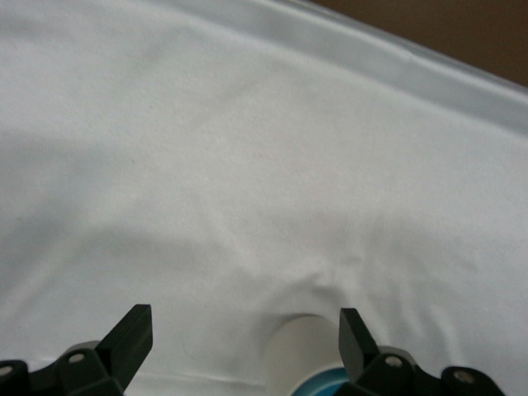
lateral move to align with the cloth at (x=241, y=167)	left 0.5 inches
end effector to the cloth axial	4.8 inches
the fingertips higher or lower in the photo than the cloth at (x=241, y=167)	lower
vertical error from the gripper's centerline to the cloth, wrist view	up 3.2 inches
